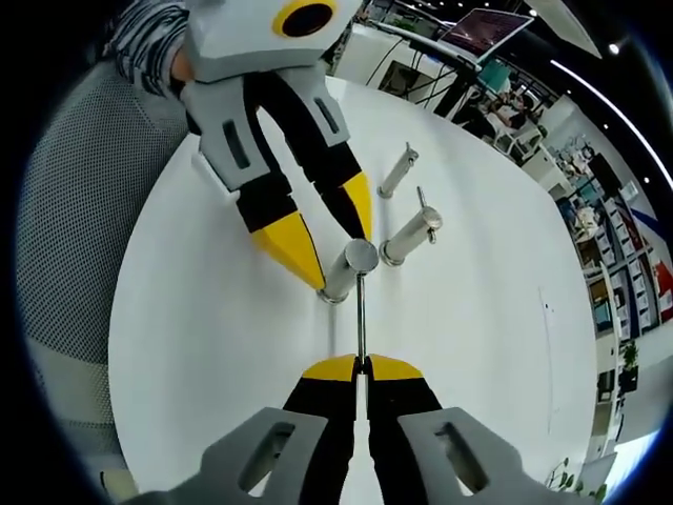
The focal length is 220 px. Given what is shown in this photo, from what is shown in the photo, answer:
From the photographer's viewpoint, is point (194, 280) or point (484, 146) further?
point (484, 146)

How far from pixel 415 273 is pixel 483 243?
14.3 centimetres

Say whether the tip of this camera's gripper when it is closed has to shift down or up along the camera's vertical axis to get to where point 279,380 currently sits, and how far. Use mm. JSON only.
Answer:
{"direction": "down", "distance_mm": 24}

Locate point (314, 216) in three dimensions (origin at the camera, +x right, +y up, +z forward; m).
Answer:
(-0.032, 0.038, 0.199)

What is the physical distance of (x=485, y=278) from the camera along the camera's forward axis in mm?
245

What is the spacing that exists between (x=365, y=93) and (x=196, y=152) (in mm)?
357

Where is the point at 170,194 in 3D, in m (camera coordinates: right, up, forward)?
(-0.173, 0.061, 0.157)

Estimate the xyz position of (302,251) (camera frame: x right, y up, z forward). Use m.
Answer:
(-0.023, 0.003, 0.108)

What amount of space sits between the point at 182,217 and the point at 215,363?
126 mm

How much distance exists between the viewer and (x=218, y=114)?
0.073 m

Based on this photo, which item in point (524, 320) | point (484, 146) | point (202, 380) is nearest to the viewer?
point (202, 380)

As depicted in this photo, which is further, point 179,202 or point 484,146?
point 484,146

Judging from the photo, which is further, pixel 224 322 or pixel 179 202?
pixel 179 202

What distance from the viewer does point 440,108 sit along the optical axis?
1.933 ft

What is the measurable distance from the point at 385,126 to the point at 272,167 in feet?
0.986

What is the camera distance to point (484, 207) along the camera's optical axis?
319 millimetres

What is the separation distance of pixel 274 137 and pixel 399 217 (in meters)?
0.175

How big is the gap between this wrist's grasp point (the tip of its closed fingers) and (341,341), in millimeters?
35

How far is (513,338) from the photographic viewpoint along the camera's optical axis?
0.222 m

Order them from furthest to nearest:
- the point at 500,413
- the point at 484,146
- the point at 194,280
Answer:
the point at 484,146 > the point at 500,413 > the point at 194,280

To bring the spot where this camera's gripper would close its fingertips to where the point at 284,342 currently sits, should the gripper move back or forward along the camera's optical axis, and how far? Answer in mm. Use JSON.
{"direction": "forward", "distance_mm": 20}

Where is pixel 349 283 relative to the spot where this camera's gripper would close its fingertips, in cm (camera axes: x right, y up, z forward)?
(-0.4, 4.5, 1.3)

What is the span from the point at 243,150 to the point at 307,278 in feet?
0.239

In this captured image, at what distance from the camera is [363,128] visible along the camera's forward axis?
295 mm

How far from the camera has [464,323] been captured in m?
0.204

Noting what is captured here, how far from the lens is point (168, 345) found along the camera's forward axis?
11.1cm

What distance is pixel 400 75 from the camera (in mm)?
1726
